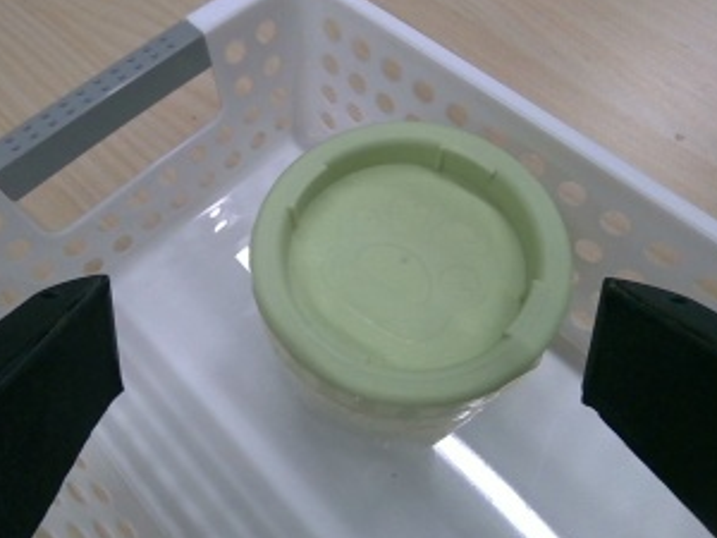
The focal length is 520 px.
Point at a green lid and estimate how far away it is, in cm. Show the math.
Position in the image: (412, 264)
Edges: (252, 264), (570, 264)
Apparent size = 570 - 252 = 318 px
Physical size ≈ 7.7 cm
Distance from the camera = focal length · physical size / apparent size = 520 · 7.7 / 318 = 12.6 cm
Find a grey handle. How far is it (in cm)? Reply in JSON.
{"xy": [39, 147], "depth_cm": 15.3}
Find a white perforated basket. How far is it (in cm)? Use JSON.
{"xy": [213, 467], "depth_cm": 17.9}
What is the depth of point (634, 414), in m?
0.082
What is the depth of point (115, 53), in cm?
27.3
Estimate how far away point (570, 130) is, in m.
0.144
